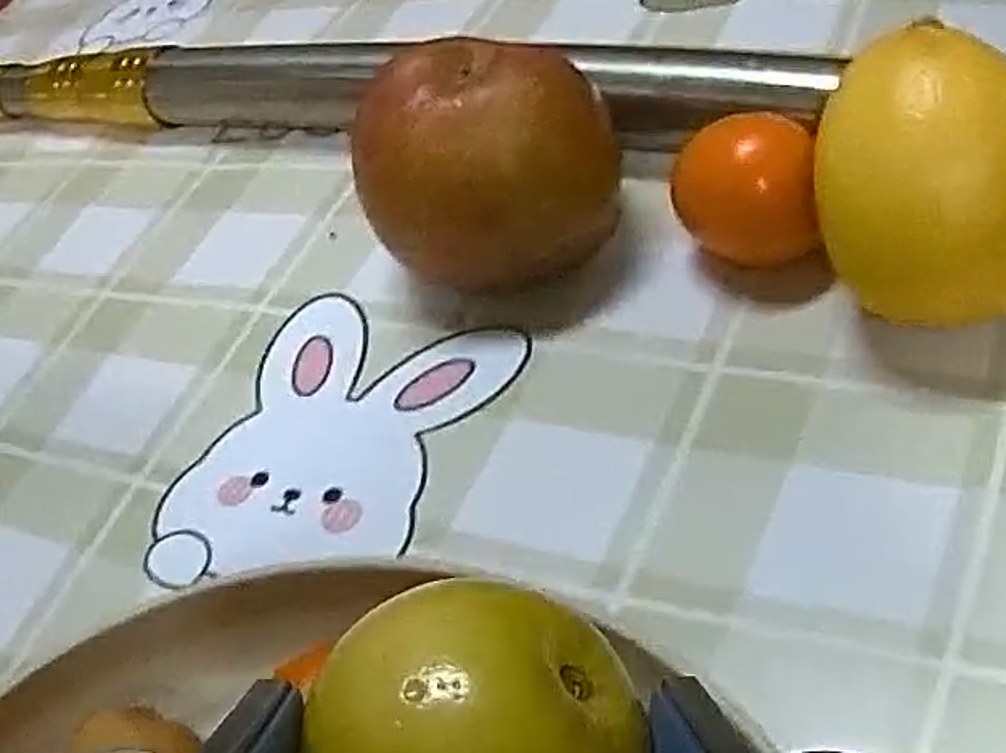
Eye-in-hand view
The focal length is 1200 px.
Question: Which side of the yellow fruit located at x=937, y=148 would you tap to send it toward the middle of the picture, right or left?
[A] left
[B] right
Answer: [B] right

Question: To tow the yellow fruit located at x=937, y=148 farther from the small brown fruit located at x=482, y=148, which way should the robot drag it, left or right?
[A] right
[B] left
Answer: [A] right

